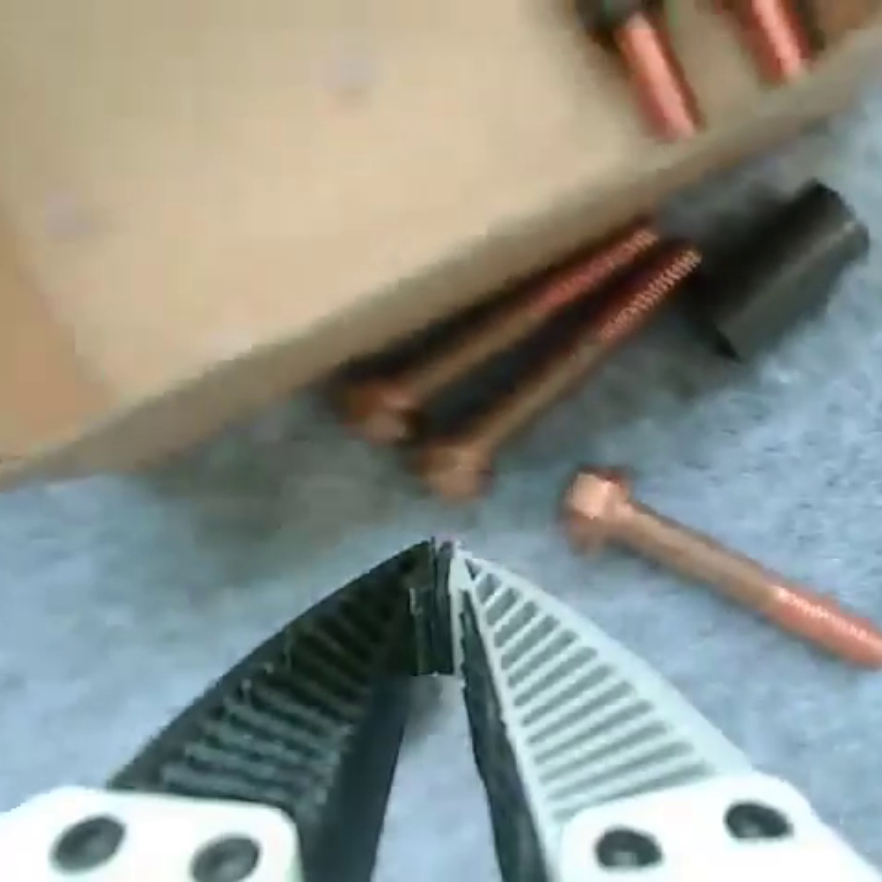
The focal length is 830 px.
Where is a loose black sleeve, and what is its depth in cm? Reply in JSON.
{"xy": [780, 271], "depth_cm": 15.6}
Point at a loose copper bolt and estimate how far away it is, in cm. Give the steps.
Location: (723, 568)
Edges: (566, 494), (876, 628)
Size in the image = √((876 − 566)² + (628 − 494)²) = 338 px
True size ≈ 7.0 cm
Distance from the camera = focal length × true size ÷ size in the image = 830 × 7.0 ÷ 338 = 17.2 cm
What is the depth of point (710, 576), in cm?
17.3
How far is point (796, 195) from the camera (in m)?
0.169
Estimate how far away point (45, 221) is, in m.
0.182
